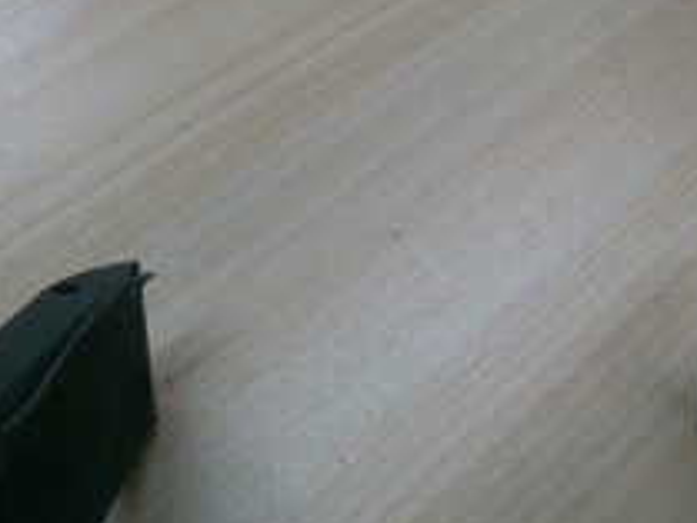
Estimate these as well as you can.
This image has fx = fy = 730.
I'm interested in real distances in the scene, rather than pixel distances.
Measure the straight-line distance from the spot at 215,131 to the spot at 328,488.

64 millimeters

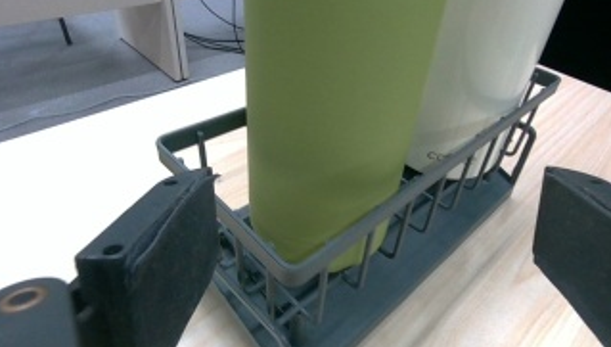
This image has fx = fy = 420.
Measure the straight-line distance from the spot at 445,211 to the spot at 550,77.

112 millimeters

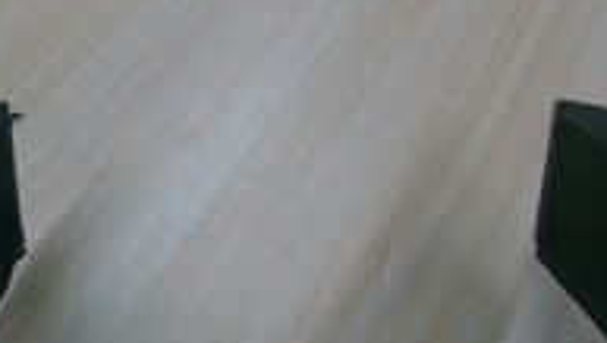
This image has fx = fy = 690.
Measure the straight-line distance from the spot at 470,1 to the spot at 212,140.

64 millimeters

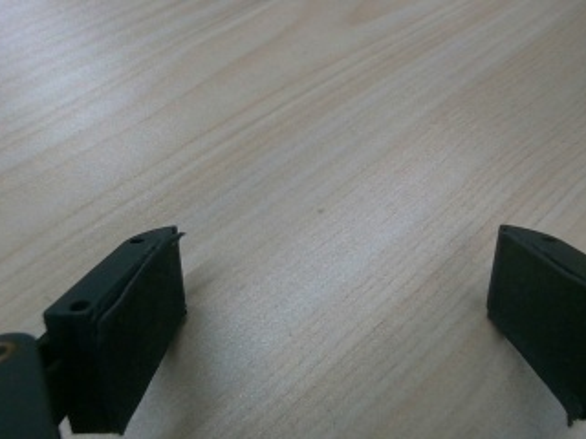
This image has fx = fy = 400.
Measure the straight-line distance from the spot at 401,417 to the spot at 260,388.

33 millimeters

